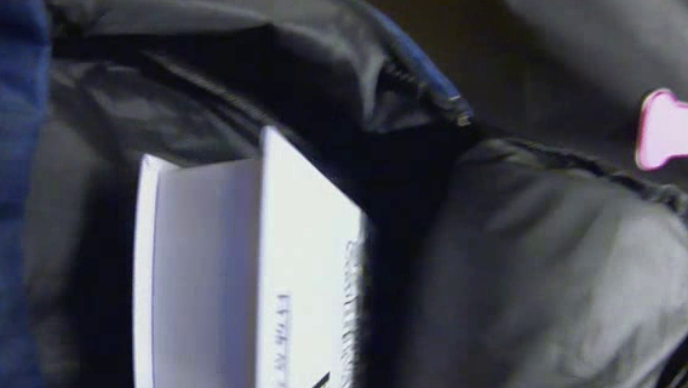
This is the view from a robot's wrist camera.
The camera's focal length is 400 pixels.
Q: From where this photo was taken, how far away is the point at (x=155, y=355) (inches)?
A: 2.7 in or so.
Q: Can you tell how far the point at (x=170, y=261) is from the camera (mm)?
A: The camera is 73 mm from the point at (x=170, y=261).
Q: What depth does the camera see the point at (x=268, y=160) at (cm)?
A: Somewhere near 7.7 cm.
